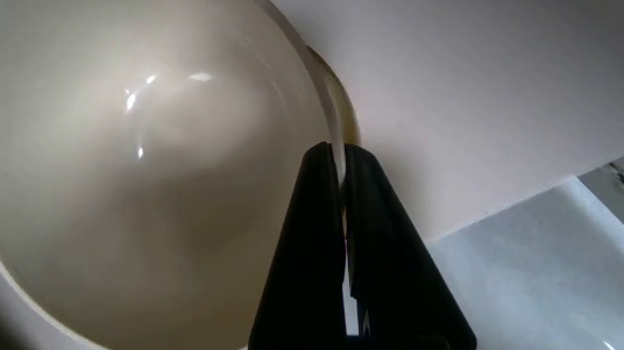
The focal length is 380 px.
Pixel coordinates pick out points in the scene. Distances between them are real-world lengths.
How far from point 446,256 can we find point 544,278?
4.98 inches

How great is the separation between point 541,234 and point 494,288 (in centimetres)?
9.9

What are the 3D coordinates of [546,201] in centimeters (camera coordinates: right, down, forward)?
(31.8, 3.6, 51.8)

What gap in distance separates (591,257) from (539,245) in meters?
0.06

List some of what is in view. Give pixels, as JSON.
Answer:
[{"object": "bowl", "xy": [137, 179]}]

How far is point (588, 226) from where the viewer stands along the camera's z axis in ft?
1.64

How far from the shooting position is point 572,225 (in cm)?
50.6

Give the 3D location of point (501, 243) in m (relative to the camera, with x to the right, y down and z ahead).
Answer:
(0.265, 0.096, 0.537)

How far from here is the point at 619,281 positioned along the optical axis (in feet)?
1.59

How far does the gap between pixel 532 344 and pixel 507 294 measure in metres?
0.07

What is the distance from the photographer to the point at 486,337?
1.768 feet

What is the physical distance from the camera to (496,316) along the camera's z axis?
0.54 m

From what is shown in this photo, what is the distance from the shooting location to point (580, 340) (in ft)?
1.62

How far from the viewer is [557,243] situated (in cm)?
51.1

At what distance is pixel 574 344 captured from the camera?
49.8cm
